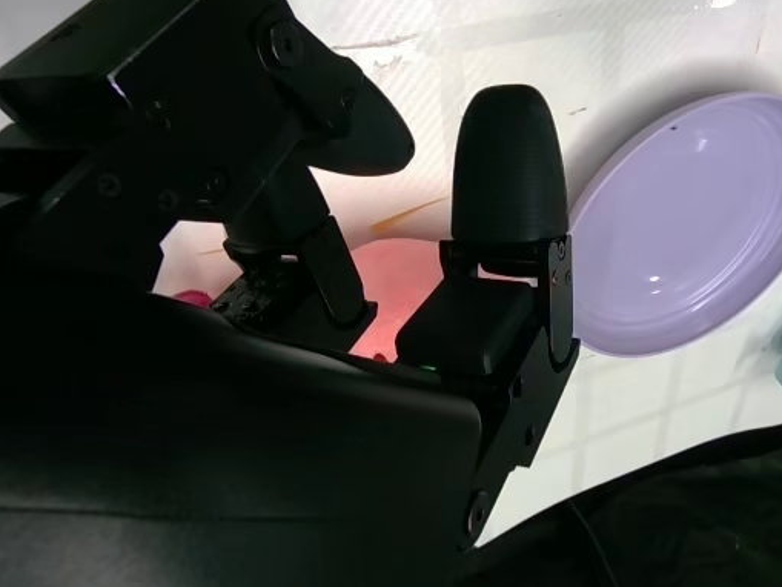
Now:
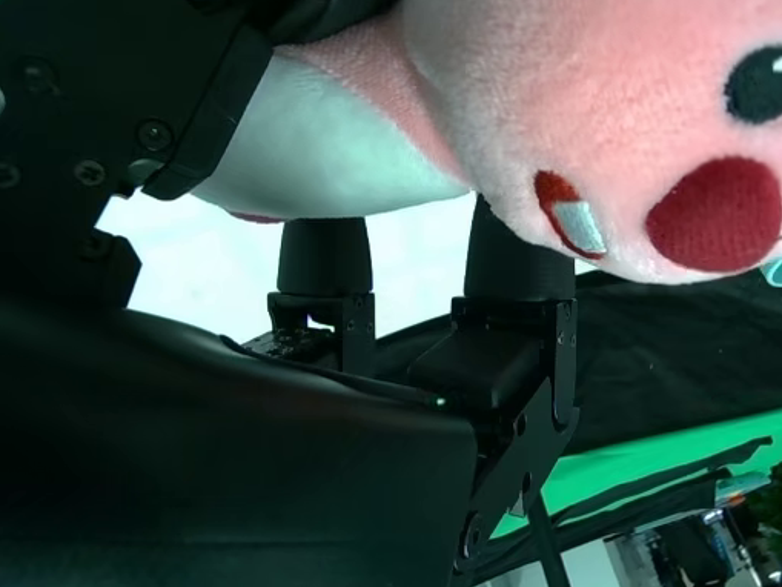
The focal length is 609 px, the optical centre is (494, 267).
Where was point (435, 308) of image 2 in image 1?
[584, 481]
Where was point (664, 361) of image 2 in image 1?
[748, 541]
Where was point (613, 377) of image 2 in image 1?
[705, 559]
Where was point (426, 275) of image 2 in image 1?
[585, 451]
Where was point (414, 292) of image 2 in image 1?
[573, 466]
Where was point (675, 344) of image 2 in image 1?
[755, 523]
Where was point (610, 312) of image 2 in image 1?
[691, 497]
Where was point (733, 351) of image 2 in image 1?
out of view
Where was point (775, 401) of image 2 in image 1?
out of view
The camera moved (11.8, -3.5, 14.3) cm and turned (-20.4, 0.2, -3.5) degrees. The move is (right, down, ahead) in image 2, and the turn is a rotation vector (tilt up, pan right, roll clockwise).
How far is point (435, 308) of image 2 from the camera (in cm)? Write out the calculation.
Same point in image 1: (584, 481)
Lens distortion: small
Without the rotation = (584, 481) rotated by (20.4, -0.2, 3.5) degrees = (571, 261)
Parallax in x = 571 - 435 = 136 px
Pixels from centre = 571 - 494 = 77 px
Depth = (focal length * move right - pixels from centre * move ahead) / parallax = (609 * 11.8 - 77 * 14.3) / 136 = (7186.2 - 1101.1) / 136 = 6085.1 / 136 = 44.7 cm
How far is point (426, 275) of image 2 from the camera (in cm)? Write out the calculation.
Same point in image 1: (585, 451)
Lens distortion: small
Without the rotation = (585, 451) rotated by (20.4, -0.2, 3.5) degrees = (575, 234)
Parallax in x = 575 - 426 = 149 px
Pixels from centre = 575 - 494 = 81 px
Depth = (focal length * move right - pixels from centre * move ahead) / parallax = (609 * 11.8 - 81 * 14.3) / 149 = (7186.2 - 1158.3) / 149 = 6027.9 / 149 = 40.5 cm
